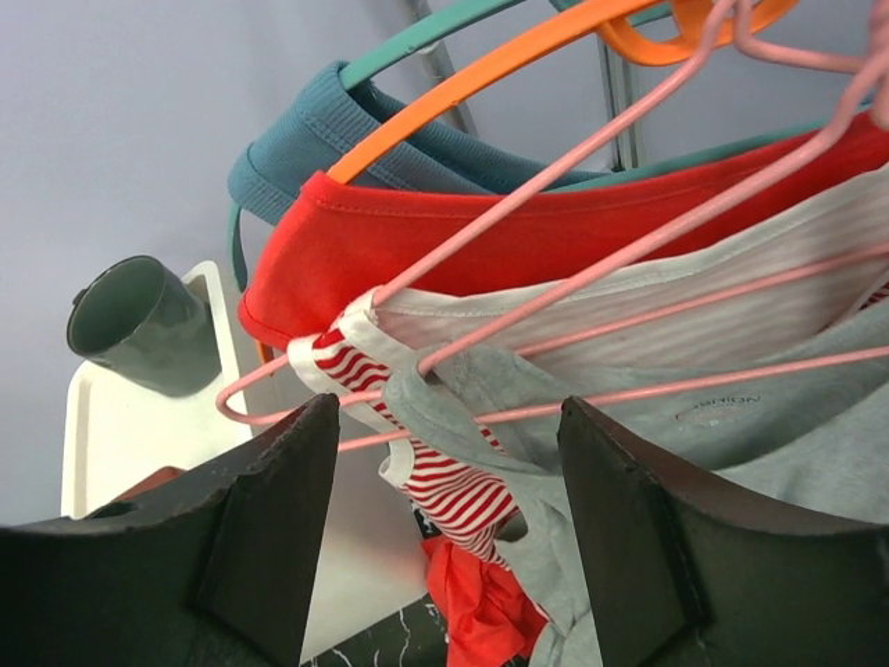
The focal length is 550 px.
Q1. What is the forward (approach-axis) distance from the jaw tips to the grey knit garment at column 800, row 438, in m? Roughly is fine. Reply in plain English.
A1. The approach depth from the fingertips to the grey knit garment at column 800, row 438 is about 0.04 m.

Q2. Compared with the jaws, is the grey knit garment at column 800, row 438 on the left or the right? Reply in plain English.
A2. The grey knit garment at column 800, row 438 is positioned to the gripper's right.

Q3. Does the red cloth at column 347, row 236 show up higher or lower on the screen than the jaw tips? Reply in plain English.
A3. The red cloth at column 347, row 236 is higher in the photo.

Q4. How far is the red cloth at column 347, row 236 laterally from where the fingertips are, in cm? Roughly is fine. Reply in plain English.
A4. I need to move sideways to line up with the red cloth at column 347, row 236, and the move is 3 cm left.

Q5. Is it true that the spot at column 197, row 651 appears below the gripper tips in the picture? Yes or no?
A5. Yes.

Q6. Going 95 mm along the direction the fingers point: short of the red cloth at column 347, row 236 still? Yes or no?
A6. no

